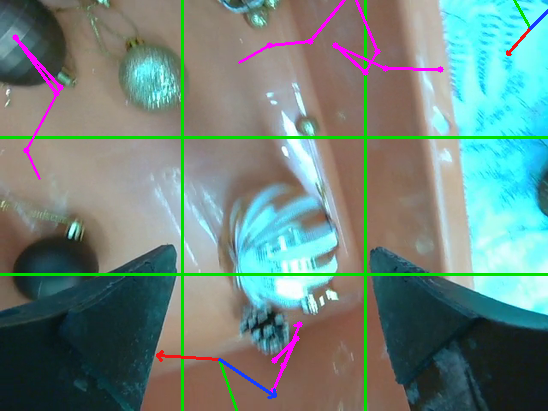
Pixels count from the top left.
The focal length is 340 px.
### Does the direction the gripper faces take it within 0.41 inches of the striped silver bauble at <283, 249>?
No

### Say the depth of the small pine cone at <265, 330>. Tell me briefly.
9.7 inches from the camera.

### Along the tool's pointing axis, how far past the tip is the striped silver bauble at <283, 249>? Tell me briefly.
Roughly 0.6 inches.

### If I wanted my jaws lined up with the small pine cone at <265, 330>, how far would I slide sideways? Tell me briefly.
Approximately 0.2 inches to the left.

